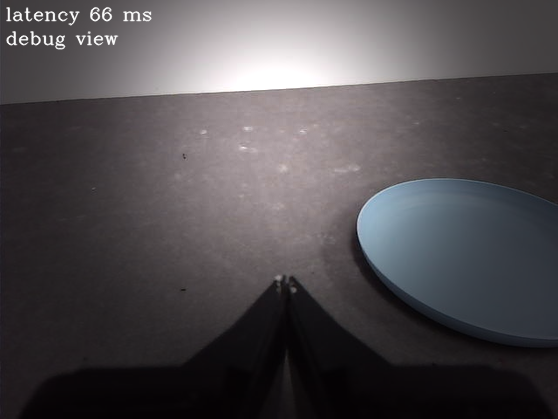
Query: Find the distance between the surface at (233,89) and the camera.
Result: around 746 mm
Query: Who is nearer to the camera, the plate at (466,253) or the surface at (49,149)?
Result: the plate at (466,253)
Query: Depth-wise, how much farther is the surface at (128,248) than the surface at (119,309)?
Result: around 59 mm
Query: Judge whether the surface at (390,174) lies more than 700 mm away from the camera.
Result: no
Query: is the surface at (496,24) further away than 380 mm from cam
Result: yes
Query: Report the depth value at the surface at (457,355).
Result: around 253 mm
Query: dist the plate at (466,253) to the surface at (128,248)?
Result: around 287 mm
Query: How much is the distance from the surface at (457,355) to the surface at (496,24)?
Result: around 780 mm
